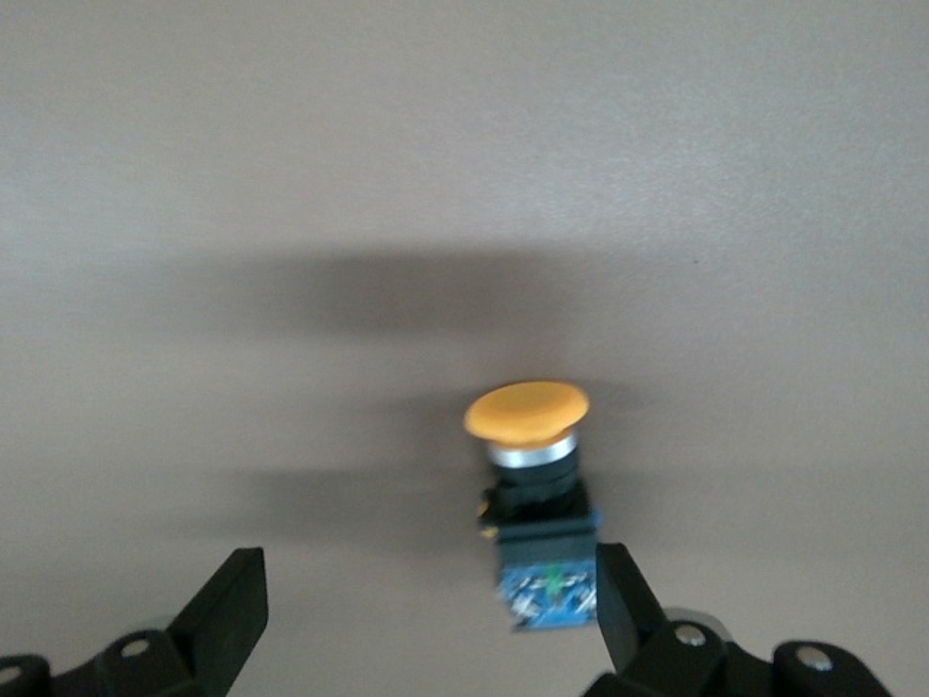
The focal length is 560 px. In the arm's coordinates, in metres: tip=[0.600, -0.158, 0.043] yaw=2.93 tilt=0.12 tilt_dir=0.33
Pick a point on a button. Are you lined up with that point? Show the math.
Button: pixel (531, 479)
Where the gripper would land: (450, 487)
Gap right in the image ≈ 0.030 m
Gap up in the image ≈ 0.014 m
Image right, in the arm's axes = (cos(yaw), sin(yaw)) = (cos(2.93), sin(2.93)) = (-0.978, 0.210)
Image up, in the arm's axes = (-sin(yaw), cos(yaw)) = (-0.210, -0.978)
Move = gap right · image right + gap up · image up = 0.030 · (-0.978, 0.210) + 0.014 · (-0.210, -0.978) = (-0.032, -0.007) m
Target = tip + move = (0.600, -0.158) + (-0.032, -0.007) = (0.568, -0.165) m
Distance to move = √((-0.032)² + (-0.007)²) = 0.033 m
Lined up (within 0.02 m)? 0.033 ≥ 0.02, so no
